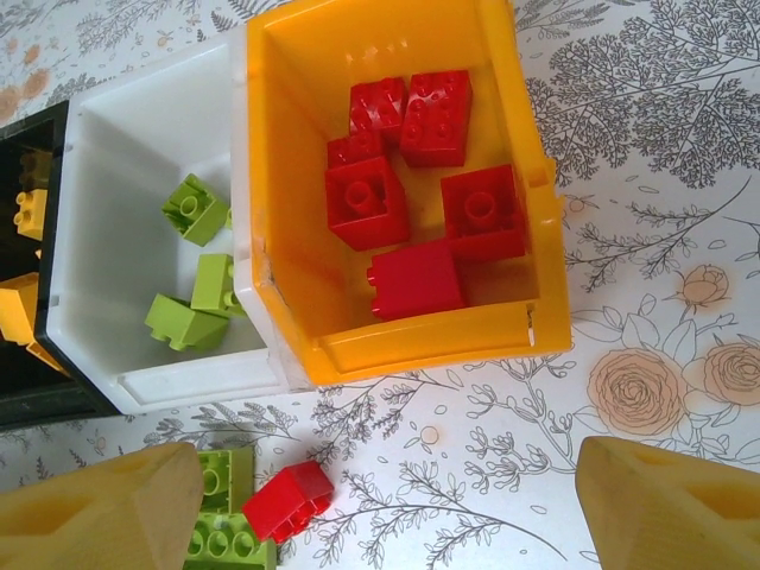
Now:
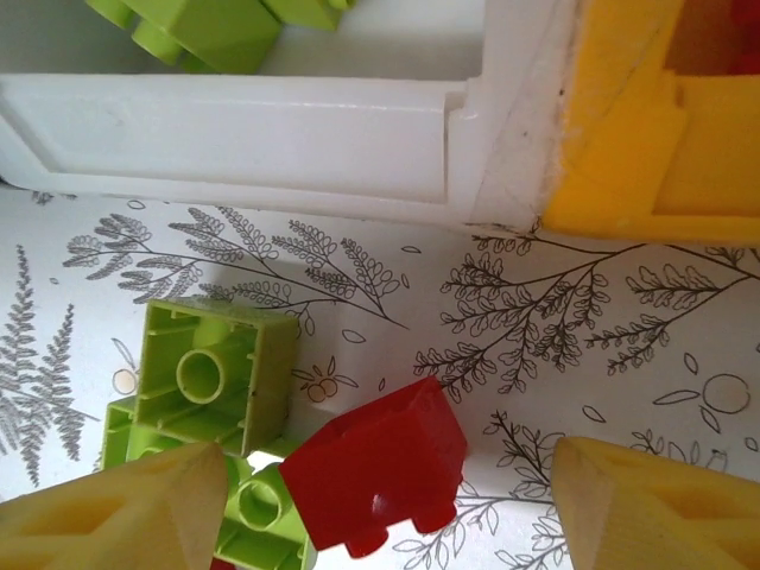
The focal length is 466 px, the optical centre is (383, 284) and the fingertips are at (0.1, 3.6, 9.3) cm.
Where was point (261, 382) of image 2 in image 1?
[235, 477]
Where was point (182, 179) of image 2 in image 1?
[194, 396]
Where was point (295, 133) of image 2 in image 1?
[228, 373]
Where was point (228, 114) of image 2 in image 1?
[205, 371]
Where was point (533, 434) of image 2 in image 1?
[361, 476]
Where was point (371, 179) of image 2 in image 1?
[257, 382]
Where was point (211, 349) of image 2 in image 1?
[213, 468]
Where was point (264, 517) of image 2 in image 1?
[246, 552]
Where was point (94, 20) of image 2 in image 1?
[155, 342]
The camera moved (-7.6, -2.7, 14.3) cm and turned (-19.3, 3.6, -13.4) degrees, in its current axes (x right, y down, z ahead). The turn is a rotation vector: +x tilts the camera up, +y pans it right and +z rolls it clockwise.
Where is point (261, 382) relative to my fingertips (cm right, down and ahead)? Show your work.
In image 1: (235, 477)
Lens distortion: small
With the camera's turn undone = (235, 477) rotated by (19.3, -3.6, 13.4) degrees = (191, 273)
Shift in y = 273 − 382 = -109 px
Pixels from centre = 273 − 284 = -11 px
Depth = (focal length × move down − pixels from centre × move ahead) ÷ shift = (466 × (-2.7) − (-11) × 14.3) ÷ (-109) = (-1258.2 − (-157.3)) ÷ (-109) = -1100.9 ÷ (-109) = 10.1 cm
Right of the camera = (x − centre x) × depth ÷ focal length = (261 − 383) × 10.1 ÷ 466 = -2.6 cm
Down from the camera = (y − centre y) × depth ÷ focal length = (382 − 284) × 10.1 ÷ 466 = 2.1 cm
Offset = (right, down, depth) − fingertips = (-2.6, 2.1, 10.1) − (0.1, 3.6, 9.3) = (-2.7, -1.5, 0.8) cm
Would closing now pinch that exact spot? maybe
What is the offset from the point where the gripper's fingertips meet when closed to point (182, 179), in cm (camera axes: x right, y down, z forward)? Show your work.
In image 1: (194, 396)
Lens distortion: small, but there's too little parallax to triangulate reliably
Depth by eye ≈ 9.7 cm
Right of the camera = (x − centre x) × depth ÷ focal length = (182 − 383) × 9.7 ÷ 466 = -4.2 cm
Down from the camera = (y − centre y) × depth ÷ focal length = (179 − 284) × 9.7 ÷ 466 = -2.2 cm
Offset = (right, down, depth) − fingertips = (-4.2, -2.2, 9.7) − (0.1, 3.6, 9.3) = (-4.3, -5.8, 0.4) cm
Would closing now pinch that exact spot? no
